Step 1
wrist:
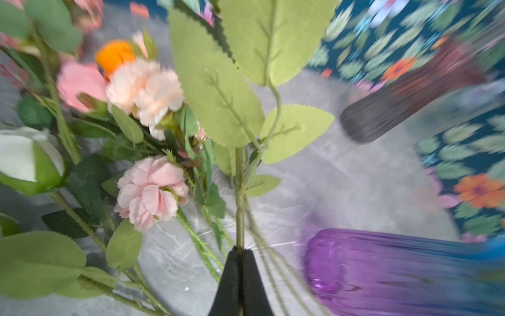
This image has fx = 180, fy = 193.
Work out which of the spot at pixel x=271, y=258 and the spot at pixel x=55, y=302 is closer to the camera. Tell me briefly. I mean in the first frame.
The nearer one is the spot at pixel x=55, y=302.
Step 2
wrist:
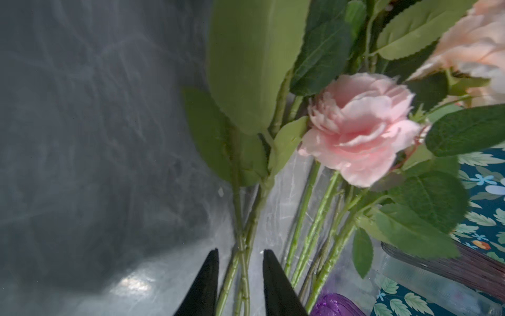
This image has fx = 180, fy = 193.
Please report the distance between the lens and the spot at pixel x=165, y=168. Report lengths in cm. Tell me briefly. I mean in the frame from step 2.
Approximately 8.2cm.
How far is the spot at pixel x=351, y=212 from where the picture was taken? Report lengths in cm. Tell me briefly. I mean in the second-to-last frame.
It's roughly 35.7cm from the lens.
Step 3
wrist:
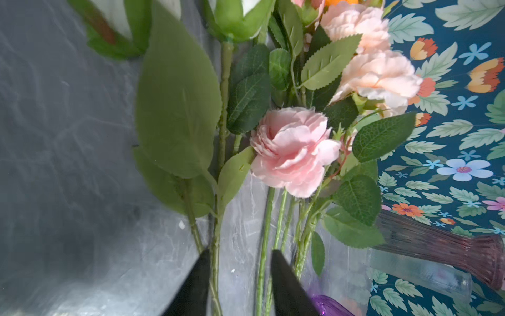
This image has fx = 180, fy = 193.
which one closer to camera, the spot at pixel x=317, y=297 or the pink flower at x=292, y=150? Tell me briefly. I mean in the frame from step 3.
The spot at pixel x=317, y=297 sits closer.
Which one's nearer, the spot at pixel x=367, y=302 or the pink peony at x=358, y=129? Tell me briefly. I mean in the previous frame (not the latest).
The pink peony at x=358, y=129 is closer.
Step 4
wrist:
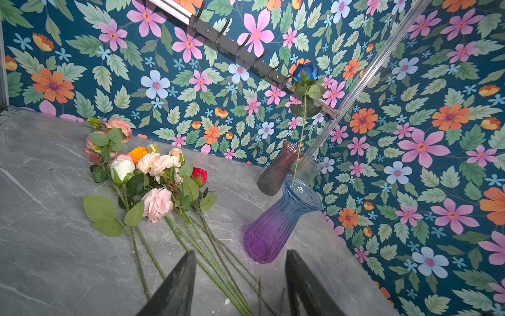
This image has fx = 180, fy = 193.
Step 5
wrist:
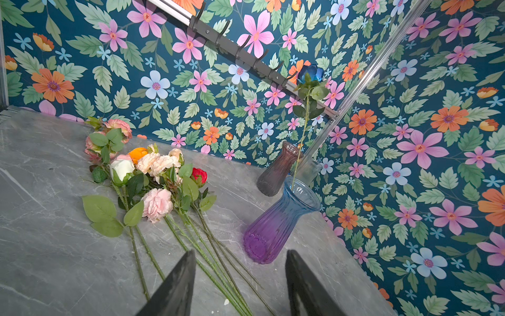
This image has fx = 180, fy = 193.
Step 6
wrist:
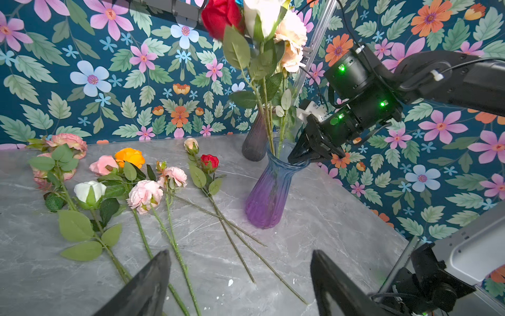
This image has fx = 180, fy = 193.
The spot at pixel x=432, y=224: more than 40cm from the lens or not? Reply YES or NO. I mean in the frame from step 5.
YES
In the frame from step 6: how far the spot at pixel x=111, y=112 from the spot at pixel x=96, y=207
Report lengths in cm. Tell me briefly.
I get 31.7cm.
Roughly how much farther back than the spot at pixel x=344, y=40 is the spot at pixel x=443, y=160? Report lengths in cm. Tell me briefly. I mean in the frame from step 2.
It's 2.6cm deeper.
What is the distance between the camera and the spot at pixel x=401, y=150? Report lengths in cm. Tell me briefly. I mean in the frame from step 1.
Approximately 53.9cm.
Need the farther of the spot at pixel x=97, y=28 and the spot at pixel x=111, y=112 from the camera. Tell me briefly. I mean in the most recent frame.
Farther: the spot at pixel x=111, y=112
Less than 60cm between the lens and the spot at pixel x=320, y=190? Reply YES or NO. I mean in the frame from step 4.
NO
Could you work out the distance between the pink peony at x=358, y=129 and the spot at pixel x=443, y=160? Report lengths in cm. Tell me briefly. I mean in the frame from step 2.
Around 8.1cm, point to point.
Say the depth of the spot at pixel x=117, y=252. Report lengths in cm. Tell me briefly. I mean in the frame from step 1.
Estimated at 17.9cm.
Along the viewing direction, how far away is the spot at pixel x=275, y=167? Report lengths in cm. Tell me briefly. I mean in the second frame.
Roughly 10.9cm from the viewpoint.
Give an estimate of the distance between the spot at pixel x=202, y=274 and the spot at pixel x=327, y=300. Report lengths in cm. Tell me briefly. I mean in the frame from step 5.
It comes to 4.9cm.
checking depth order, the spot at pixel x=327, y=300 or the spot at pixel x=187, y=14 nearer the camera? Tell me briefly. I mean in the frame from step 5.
Looks like the spot at pixel x=327, y=300.
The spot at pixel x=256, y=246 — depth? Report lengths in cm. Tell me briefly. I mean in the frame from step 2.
Roughly 13.6cm.
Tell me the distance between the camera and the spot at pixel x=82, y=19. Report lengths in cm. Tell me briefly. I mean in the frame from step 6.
Its depth is about 42.4cm.
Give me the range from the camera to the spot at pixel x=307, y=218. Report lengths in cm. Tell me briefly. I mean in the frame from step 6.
Somewhere near 56.4cm.
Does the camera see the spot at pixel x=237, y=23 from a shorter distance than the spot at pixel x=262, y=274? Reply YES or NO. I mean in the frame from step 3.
YES
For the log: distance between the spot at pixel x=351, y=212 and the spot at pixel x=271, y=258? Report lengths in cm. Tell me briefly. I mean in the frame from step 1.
That's roughly 20.9cm.
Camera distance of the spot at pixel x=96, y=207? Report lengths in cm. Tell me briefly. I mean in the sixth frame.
Its depth is about 38.3cm.
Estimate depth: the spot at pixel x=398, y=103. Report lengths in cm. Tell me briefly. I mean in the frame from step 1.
It's 35.9cm away.
